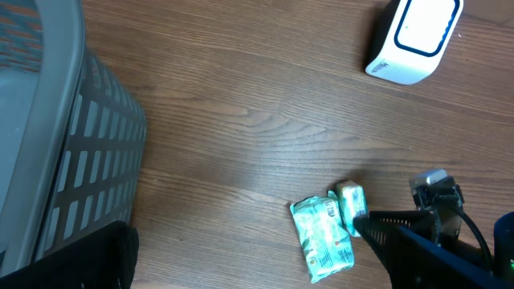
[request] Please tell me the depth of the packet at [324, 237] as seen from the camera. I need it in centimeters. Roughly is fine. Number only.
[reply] 39
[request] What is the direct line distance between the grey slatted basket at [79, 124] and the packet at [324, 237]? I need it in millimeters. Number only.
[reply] 339
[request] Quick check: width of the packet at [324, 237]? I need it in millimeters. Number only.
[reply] 68
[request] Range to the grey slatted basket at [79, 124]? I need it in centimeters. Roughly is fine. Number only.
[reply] 17
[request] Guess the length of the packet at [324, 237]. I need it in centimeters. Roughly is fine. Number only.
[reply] 11
